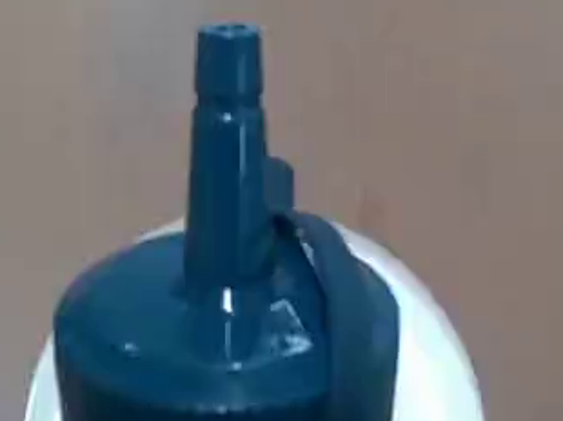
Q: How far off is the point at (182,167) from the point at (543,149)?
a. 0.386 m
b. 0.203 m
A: b
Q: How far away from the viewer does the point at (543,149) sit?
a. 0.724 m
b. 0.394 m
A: b
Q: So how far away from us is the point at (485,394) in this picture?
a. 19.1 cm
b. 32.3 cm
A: b
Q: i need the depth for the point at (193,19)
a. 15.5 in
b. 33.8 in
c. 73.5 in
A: a
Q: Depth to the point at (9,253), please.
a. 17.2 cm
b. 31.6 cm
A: b
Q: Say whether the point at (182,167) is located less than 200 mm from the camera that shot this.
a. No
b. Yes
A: a
